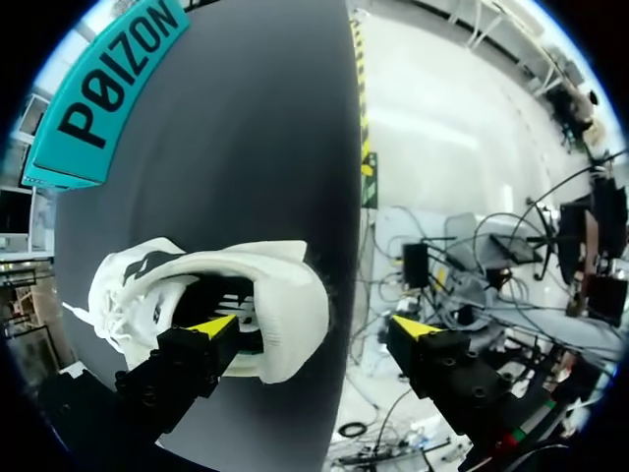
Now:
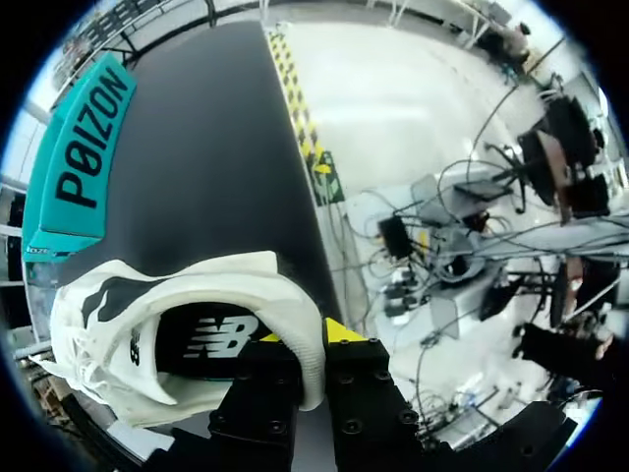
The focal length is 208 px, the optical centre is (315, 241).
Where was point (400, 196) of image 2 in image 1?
[433, 224]
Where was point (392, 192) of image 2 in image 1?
[426, 217]
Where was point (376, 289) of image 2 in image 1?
[378, 311]
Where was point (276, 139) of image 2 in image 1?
[336, 126]
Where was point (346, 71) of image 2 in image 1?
[415, 78]
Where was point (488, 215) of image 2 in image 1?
[510, 275]
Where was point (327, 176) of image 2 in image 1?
[367, 178]
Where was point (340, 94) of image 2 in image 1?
[403, 100]
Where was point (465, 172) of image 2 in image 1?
[504, 224]
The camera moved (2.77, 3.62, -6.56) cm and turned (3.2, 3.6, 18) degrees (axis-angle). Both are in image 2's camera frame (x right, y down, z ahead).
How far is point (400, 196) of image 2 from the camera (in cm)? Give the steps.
In image 1: (433, 224)
Lens distortion: too large to triangulate
Depth by eye: about 94.4 cm
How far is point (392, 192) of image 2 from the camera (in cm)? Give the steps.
In image 1: (426, 217)
Lens distortion: too large to triangulate
Depth by eye: about 94.6 cm
